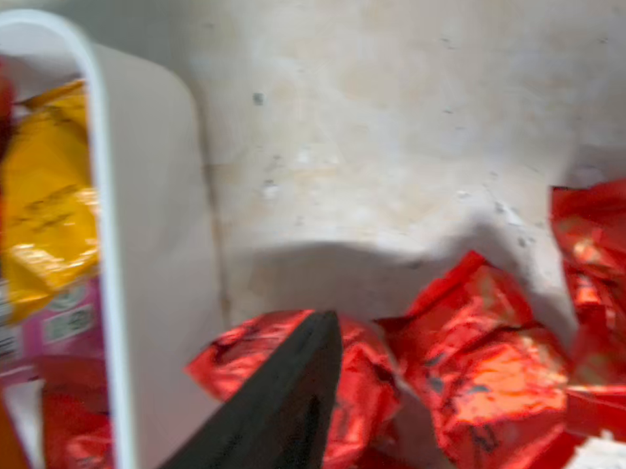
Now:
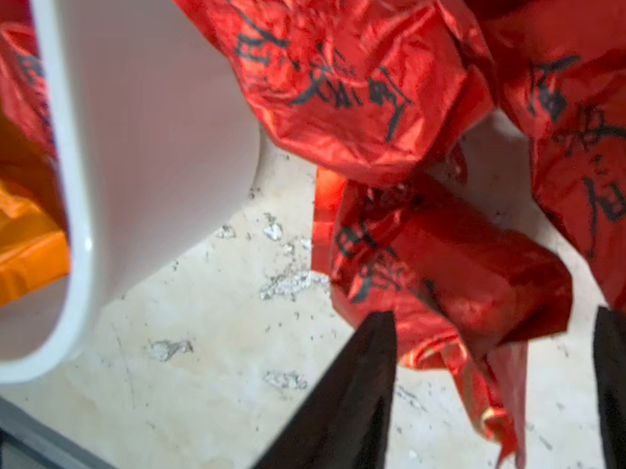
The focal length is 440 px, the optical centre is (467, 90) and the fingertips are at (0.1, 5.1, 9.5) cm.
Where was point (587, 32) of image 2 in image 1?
[448, 336]
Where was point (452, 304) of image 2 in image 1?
out of view
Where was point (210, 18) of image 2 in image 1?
[217, 385]
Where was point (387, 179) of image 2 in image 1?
[343, 466]
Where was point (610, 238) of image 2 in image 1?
[488, 465]
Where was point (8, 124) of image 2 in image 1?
out of view
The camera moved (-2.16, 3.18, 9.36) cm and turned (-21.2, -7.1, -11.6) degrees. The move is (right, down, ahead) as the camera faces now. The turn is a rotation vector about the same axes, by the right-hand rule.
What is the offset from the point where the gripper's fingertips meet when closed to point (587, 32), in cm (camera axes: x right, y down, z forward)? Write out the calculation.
Match in image 1: (448, 336)
Lens distortion: small, but non-square pixels can throw off triangulation
Depth ≈ 9.8 cm
Right of the camera = (x - centre x) · depth / focal length = (587 - 467) · 9.8 / 440 = 2.7 cm
Down from the camera = (y - centre y) · depth / focal length = (32 - 90) · 9.8 / 440 = -1.3 cm
Offset = (right, down, depth) - fingertips = (2.7, -1.3, 9.8) - (0.1, 5.1, 9.5) = (2.6, -6.4, 0.3) cm
Would the fingertips close on that exact spot? no
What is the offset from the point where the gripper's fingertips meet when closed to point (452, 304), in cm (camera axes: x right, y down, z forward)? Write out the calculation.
Match in image 1: out of view, so can't triangulate
Depth ≈ 9.7 cm
Right of the camera ≈ -0.3 cm
Down from the camera ≈ 4.4 cm
Offset = (right, down, depth) - fingertips = (-0.3, 4.4, 9.7) - (0.1, 5.1, 9.5) = (-0.4, -0.7, 0.2) cm
Would the fingertips close on that exact spot? yes
